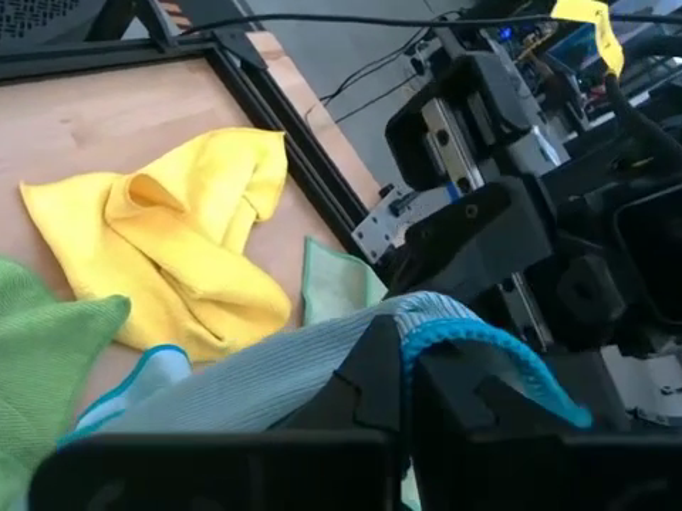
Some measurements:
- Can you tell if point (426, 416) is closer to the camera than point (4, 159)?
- yes
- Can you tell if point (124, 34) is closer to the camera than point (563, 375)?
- no
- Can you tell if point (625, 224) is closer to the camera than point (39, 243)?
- yes
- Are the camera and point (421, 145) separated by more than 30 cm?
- no
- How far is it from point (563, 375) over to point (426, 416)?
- That's roughly 9.6 cm.
